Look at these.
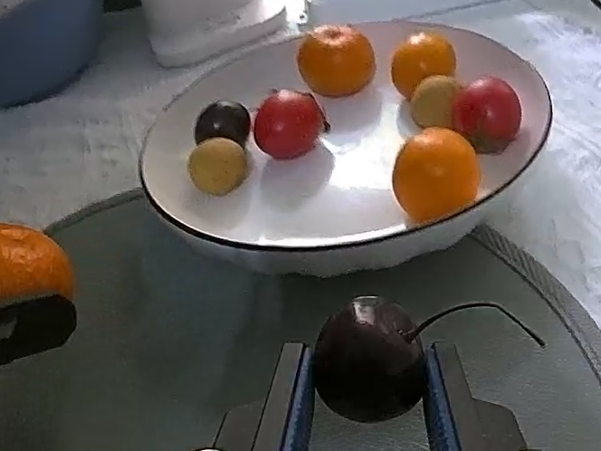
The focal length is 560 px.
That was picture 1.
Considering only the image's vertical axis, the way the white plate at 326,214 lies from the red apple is down.
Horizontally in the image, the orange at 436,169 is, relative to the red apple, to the right.
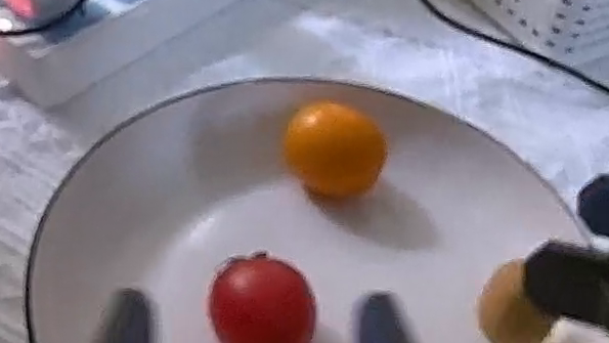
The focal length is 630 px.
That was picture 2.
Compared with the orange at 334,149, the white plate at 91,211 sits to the left in the photo.
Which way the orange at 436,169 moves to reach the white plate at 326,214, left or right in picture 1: left.
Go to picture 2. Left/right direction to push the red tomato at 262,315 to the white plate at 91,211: left.
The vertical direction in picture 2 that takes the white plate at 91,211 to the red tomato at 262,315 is down.
